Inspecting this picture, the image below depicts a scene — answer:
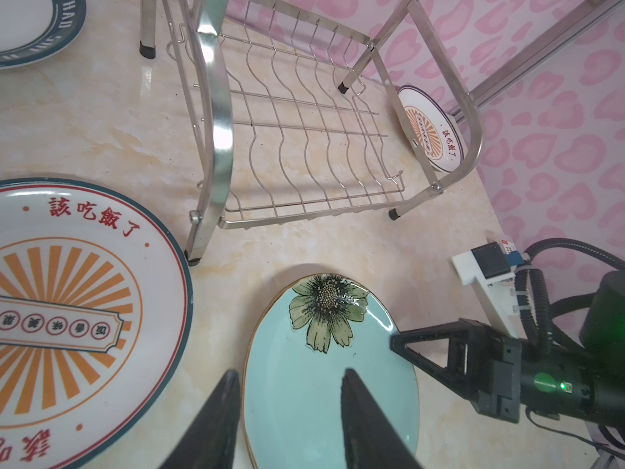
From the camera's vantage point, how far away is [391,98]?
39.2cm

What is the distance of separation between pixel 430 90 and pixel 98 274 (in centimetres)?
74.9

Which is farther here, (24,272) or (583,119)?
(583,119)

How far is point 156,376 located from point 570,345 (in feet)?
1.183

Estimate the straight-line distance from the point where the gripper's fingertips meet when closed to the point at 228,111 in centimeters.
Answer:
11.8

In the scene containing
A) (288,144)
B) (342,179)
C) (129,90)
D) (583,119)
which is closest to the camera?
(129,90)

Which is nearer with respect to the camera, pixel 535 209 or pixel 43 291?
pixel 43 291

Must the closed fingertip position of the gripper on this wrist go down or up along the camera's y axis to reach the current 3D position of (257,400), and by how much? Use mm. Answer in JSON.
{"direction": "down", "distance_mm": 75}

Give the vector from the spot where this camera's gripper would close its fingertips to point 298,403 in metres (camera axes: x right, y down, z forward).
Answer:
(-0.004, 0.091, 0.142)

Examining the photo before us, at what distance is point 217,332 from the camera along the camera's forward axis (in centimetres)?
22.3

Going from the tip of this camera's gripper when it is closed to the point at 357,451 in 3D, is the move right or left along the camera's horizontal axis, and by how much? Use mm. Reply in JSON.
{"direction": "right", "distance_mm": 21}

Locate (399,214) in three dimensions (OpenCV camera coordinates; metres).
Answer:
(0.129, -0.028, 0.414)

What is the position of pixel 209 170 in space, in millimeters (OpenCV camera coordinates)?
(-55, -31, 133)

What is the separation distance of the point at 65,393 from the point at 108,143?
0.625 ft

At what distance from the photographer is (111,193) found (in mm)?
197

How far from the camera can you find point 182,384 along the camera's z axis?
0.197m

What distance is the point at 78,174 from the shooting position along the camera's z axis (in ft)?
0.665

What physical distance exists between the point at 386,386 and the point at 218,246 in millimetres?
228

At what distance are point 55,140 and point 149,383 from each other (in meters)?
0.203

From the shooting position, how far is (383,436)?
0.065 m

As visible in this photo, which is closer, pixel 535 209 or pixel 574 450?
pixel 574 450

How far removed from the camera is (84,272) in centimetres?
18.0

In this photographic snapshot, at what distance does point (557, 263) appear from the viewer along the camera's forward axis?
614 millimetres

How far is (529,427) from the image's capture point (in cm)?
42.8

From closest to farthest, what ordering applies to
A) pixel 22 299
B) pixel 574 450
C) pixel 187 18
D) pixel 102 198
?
pixel 187 18, pixel 22 299, pixel 102 198, pixel 574 450

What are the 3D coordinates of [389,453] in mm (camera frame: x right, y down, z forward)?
(17, 46, 61)

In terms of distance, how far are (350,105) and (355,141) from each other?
7.6 cm
